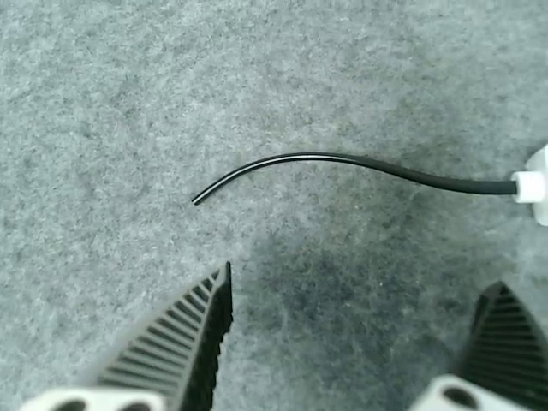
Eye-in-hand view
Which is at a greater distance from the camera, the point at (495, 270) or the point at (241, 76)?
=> the point at (241, 76)
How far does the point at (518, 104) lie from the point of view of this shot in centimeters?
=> 15.6 centimetres
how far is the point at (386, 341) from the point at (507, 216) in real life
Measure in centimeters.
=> 6.5 centimetres
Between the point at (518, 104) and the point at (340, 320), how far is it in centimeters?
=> 11.3 centimetres
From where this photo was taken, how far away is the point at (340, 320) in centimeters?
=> 14.2 centimetres
